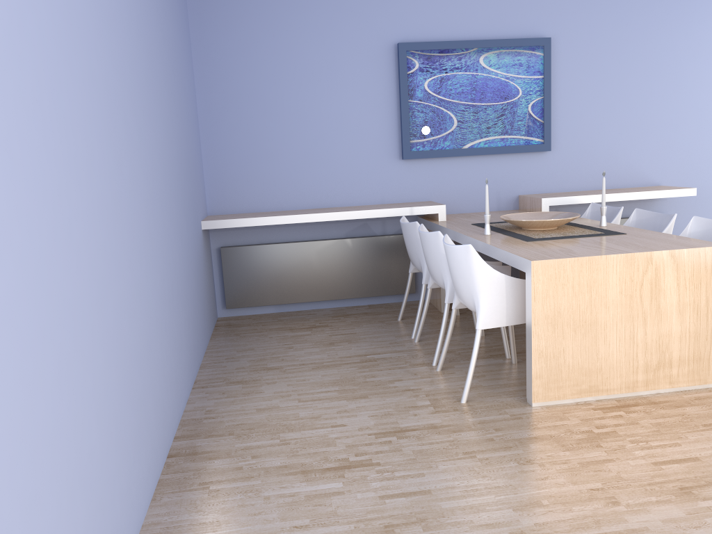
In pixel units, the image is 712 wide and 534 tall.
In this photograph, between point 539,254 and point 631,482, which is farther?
point 539,254

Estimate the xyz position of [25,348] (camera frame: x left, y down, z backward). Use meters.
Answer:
(0.71, 0.17, -1.33)

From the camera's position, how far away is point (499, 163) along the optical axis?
5.16m

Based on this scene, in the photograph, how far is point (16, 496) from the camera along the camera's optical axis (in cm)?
123

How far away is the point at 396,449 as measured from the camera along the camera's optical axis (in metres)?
2.63

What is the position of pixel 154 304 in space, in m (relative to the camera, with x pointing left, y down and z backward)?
(0.87, 0.16, -2.66)

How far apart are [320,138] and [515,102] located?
5.29ft

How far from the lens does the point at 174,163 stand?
137 inches

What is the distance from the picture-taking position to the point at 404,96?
4893 mm

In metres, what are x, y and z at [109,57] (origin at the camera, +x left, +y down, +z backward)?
(0.89, -0.76, -2.23)

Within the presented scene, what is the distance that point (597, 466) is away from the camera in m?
2.40

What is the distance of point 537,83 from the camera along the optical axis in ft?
16.5

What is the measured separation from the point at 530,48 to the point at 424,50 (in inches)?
34.5

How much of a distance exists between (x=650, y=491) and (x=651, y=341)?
99 centimetres

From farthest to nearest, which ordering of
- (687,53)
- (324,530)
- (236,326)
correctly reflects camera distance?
(687,53) → (236,326) → (324,530)

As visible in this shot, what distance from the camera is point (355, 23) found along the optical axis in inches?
190

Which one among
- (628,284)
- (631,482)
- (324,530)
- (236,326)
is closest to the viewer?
(324,530)

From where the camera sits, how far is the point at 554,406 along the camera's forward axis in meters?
2.98

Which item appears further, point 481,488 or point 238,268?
point 238,268

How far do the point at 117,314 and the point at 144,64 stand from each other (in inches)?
54.0

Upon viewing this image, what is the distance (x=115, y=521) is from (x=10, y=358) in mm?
849

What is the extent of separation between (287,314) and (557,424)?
2.71 meters

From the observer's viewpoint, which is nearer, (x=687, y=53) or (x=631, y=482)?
(x=631, y=482)
